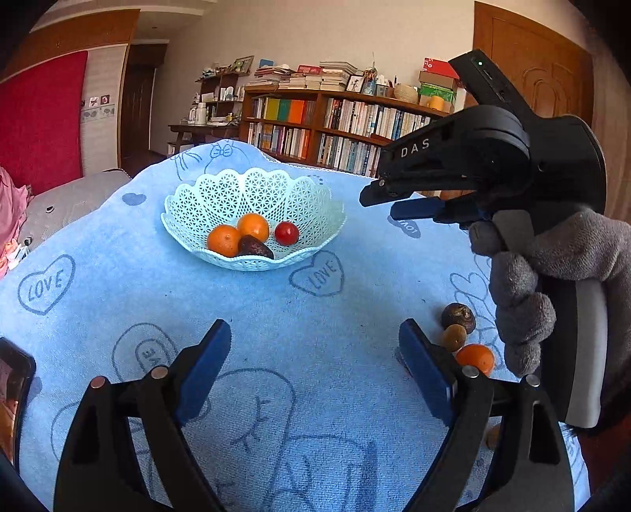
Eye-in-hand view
Quick one: point [233, 294] nearer the lens than point [397, 63]? Yes or no? yes
Measured from the camera, is point [148, 123] farther than point [260, 86]? Yes or no? yes
Quick check: how far is point [397, 63] from point [233, 294]? The distance from point [397, 63] to point [233, 294] is 158.3 centimetres.
What's the depth of point [232, 261] in this frame? Measured from the camera, point [232, 261] is 19.1 centimetres away.
Could you tell me how far apart point [232, 261] and point [260, 86] really are? The segment joining point [232, 261] and point [260, 86] has a length of 195.8 centimetres.
distance from camera to point [155, 256]? From the look of it, point [155, 256] is 22.8 centimetres from the camera.
Find the depth of point [264, 250]. Measured from the camera, point [264, 250] is 24.0 centimetres away.
